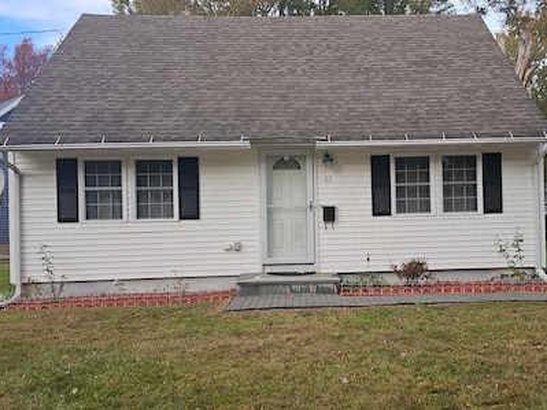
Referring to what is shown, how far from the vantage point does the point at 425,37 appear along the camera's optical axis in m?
12.1

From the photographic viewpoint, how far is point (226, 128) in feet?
32.3

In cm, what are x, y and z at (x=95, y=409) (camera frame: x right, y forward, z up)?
(-131, 441, -152)

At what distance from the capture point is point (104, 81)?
11120 millimetres

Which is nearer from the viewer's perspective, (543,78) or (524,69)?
(524,69)

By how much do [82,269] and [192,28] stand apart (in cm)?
593

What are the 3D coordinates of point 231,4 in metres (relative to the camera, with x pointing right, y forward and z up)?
(-1.93, 26.90, 9.31)

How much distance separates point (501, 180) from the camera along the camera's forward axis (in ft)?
31.2

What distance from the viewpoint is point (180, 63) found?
1168cm

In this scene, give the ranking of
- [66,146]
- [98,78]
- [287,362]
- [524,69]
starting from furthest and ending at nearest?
[524,69] → [98,78] → [66,146] → [287,362]

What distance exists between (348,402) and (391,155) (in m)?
6.14

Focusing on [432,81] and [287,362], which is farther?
[432,81]

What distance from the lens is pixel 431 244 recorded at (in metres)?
9.63

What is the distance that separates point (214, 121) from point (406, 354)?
6043mm

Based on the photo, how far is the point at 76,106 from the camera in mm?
10413

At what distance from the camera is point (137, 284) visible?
32.7ft

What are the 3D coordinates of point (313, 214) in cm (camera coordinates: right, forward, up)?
(70, 986, -17)

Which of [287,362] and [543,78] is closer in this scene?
[287,362]

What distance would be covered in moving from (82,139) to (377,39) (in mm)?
6464

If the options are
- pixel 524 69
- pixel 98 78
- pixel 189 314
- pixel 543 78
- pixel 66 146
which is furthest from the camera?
pixel 543 78

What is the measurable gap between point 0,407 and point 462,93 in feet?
28.8

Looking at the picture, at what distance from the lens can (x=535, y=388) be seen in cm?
421

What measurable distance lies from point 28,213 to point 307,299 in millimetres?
4950
